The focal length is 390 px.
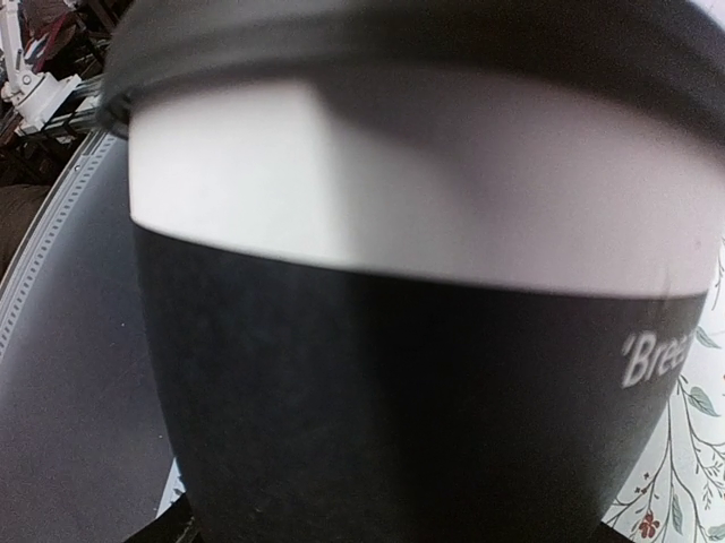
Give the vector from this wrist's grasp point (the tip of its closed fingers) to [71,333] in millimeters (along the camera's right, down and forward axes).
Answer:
(-302, 14, 222)

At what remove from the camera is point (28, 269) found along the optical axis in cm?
38.6

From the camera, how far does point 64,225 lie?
40.2 cm

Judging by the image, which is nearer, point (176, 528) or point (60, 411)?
point (176, 528)

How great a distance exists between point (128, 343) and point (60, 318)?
0.130 metres

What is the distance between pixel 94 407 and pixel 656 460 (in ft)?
1.423

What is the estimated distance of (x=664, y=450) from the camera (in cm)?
17.3

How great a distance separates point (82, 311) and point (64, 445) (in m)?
0.138

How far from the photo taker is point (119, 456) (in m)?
0.246

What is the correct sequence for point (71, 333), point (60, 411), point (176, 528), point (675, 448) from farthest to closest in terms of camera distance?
point (71, 333)
point (60, 411)
point (675, 448)
point (176, 528)

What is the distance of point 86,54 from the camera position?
200.5 cm

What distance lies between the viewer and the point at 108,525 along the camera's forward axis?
21.9cm

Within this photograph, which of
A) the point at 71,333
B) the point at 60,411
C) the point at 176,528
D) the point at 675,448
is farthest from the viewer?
the point at 71,333

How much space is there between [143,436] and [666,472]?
373 mm

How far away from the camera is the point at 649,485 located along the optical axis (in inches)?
6.53

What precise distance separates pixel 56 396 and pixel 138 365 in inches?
5.04

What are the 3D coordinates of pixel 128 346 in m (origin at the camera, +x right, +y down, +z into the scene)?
(-0.206, 0.068, 0.291)

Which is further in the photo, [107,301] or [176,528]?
[107,301]

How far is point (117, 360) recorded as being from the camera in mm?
287

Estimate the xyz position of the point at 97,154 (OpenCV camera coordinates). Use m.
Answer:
(-0.391, -0.168, 0.459)

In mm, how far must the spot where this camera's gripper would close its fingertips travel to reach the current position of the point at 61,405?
359

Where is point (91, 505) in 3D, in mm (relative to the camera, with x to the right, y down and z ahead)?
(-233, 202, 229)

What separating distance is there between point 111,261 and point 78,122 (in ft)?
1.220

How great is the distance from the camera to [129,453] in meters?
0.246

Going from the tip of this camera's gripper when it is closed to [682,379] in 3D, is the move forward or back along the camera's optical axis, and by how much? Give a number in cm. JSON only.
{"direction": "forward", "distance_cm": 9.5}

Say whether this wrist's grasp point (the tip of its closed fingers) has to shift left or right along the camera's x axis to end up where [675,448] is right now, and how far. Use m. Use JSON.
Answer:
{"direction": "right", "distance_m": 0.197}

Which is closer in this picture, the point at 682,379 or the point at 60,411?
the point at 682,379
